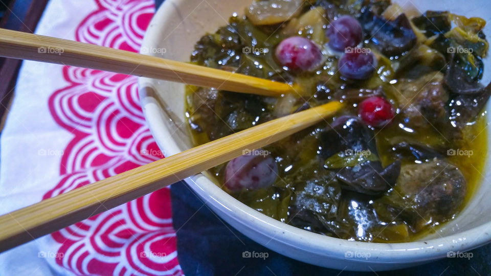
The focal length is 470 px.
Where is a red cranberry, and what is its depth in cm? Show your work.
Position in the image: (250, 173)
Opposite edges: (225, 177), (277, 167)
Span in pixels = sqrt((277 - 225)^2 + (177 - 167)^2) = 53 px
Physical span ≈ 1.7 cm
Distance = focal length * physical span / span in pixels = 470 * 1.7 / 53 = 15.1 cm
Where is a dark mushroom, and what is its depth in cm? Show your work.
Position in the image: (356, 158)
Opposite edges: (332, 126), (383, 191)
Span in pixels = sqrt((383 - 332)^2 + (191 - 126)^2) = 83 px
Physical span ≈ 2.8 cm
Distance = focal length * physical span / span in pixels = 470 * 2.8 / 83 = 15.9 cm
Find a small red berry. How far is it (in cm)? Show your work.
Position in the image: (298, 53)
Opposite edges: (276, 49), (321, 58)
Span in pixels = sqrt((321 - 276)^2 + (58 - 49)^2) = 46 px
Physical span ≈ 1.8 cm
Distance = focal length * physical span / span in pixels = 470 * 1.8 / 46 = 18.4 cm
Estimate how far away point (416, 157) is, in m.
0.171
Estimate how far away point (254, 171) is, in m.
0.155
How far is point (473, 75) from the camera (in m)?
0.187
